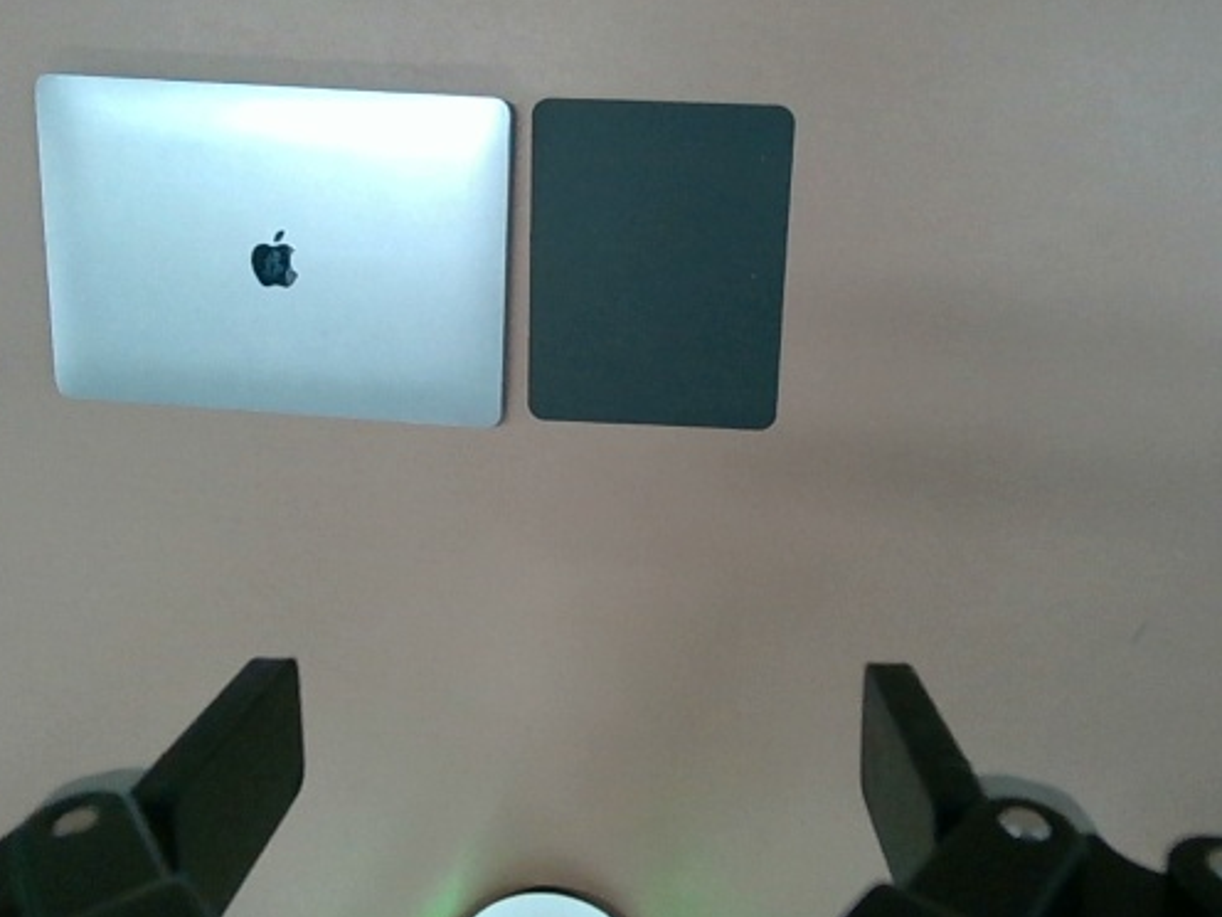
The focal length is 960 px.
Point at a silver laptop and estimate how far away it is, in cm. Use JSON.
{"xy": [269, 247], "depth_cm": 61.2}
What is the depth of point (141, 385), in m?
0.639
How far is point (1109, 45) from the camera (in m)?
0.577
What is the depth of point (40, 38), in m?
0.597
